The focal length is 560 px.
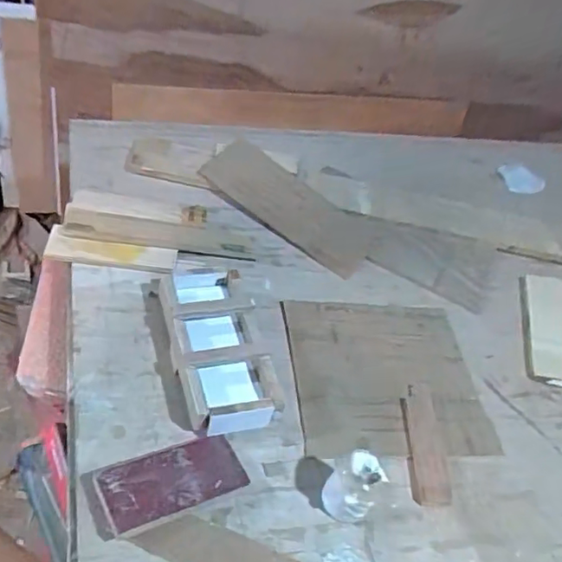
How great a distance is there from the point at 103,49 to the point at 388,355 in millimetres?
1114

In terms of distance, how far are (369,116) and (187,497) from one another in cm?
149.4

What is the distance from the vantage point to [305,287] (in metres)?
1.038

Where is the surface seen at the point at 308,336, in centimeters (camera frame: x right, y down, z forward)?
(4.4, 9.4, 94.6)

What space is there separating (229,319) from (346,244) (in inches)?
13.13

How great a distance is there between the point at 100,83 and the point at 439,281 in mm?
1086

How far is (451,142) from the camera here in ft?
4.734

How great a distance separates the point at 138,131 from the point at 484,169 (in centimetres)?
78.3

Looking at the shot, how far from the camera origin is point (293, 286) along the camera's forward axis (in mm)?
1037

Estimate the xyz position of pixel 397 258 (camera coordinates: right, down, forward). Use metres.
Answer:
(0.223, -0.040, 1.133)

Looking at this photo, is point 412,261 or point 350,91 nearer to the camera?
point 412,261

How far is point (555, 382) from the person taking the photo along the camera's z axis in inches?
39.88

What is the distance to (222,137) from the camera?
1.243m

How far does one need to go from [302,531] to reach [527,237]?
82.9cm

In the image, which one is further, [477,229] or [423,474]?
[477,229]

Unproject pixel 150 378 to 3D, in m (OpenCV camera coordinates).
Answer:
(-0.202, 0.151, 0.837)

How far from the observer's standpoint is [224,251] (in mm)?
1028

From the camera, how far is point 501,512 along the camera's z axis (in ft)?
2.725

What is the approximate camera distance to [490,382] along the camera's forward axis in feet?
3.237

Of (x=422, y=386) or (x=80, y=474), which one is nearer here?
(x=80, y=474)

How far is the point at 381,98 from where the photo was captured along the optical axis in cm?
188.8

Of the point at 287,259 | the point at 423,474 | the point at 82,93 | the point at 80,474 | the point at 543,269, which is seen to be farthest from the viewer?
the point at 82,93

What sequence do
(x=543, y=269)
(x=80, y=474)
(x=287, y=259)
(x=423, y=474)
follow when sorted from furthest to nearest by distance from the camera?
(x=543, y=269), (x=287, y=259), (x=423, y=474), (x=80, y=474)
